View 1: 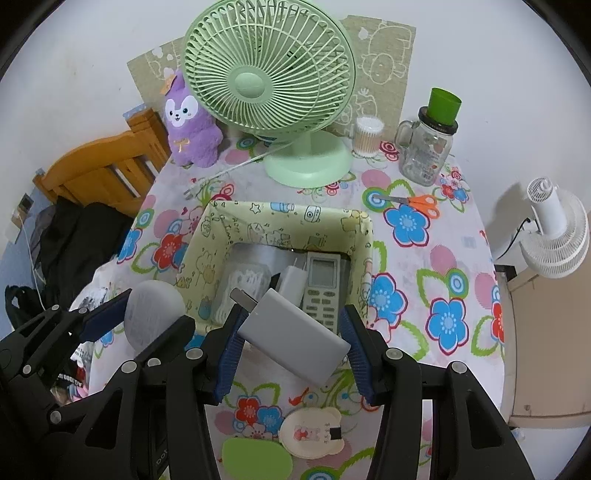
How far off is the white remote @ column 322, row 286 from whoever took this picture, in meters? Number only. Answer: 0.278
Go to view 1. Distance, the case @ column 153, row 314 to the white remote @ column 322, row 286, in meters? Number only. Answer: 0.200
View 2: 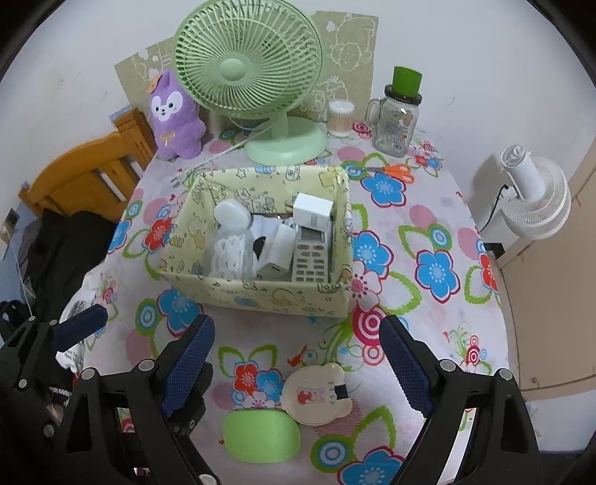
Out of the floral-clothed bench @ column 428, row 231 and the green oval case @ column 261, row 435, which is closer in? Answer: green oval case
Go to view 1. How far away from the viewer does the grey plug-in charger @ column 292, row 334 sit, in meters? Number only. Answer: 0.093
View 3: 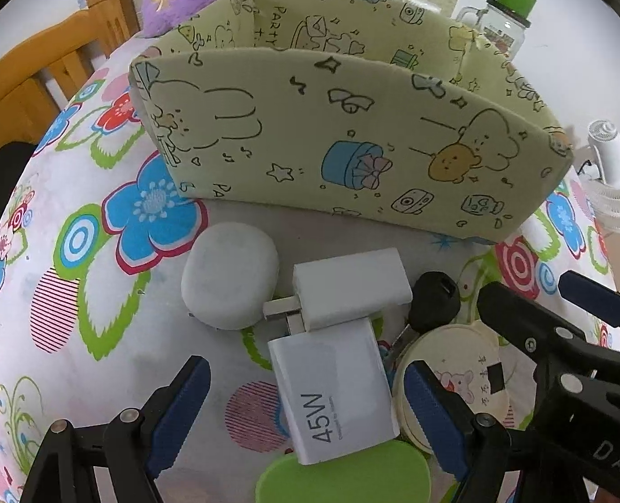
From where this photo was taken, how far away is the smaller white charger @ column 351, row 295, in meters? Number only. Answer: 0.107
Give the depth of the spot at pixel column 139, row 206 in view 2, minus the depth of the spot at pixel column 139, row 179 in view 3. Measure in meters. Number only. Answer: 0.233
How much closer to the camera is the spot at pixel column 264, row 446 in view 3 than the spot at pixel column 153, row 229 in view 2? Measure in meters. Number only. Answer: 0.258
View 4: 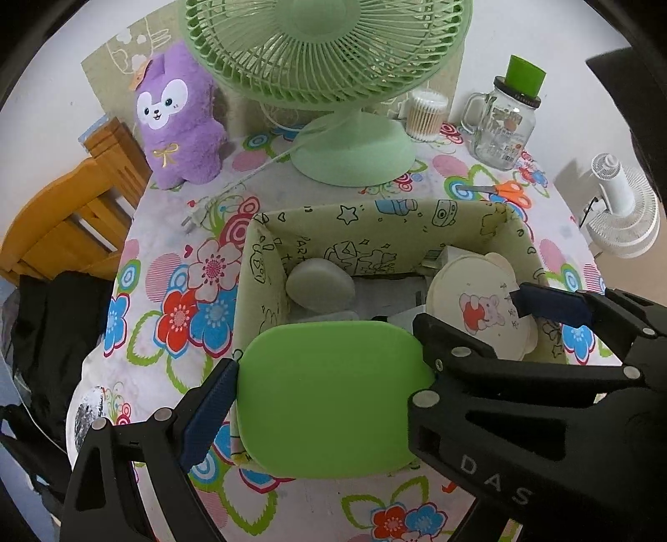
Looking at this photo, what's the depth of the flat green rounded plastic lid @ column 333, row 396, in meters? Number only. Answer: 0.102
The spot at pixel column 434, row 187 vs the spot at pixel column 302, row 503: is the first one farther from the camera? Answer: yep
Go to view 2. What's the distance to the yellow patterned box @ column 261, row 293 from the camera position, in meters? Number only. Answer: 0.204
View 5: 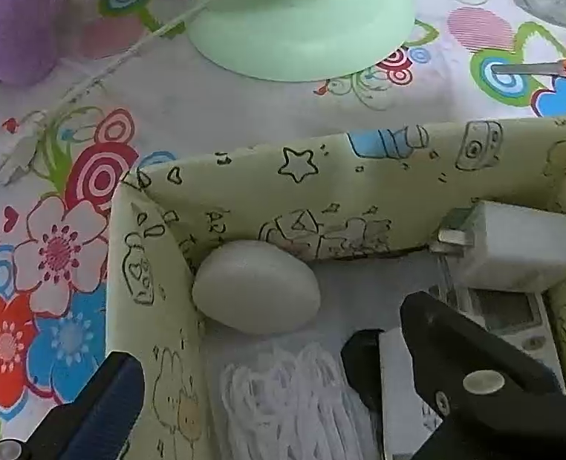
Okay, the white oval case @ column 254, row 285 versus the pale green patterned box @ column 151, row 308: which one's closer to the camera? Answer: pale green patterned box
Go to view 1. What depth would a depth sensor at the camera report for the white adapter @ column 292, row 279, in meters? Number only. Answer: 0.258
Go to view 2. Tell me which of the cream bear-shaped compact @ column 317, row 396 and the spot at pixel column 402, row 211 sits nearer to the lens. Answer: cream bear-shaped compact @ column 317, row 396
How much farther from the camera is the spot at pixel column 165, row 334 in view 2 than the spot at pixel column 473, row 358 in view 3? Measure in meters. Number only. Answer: 0.148
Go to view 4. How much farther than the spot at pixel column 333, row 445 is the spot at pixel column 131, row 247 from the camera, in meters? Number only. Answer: 0.184
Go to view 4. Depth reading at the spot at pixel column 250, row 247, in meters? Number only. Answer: 0.148
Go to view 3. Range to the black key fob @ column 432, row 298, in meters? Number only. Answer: 0.145
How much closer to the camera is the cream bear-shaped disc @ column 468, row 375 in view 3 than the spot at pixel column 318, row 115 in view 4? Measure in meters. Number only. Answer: 0.224
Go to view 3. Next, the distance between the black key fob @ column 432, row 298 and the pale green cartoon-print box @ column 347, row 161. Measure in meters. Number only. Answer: 0.090
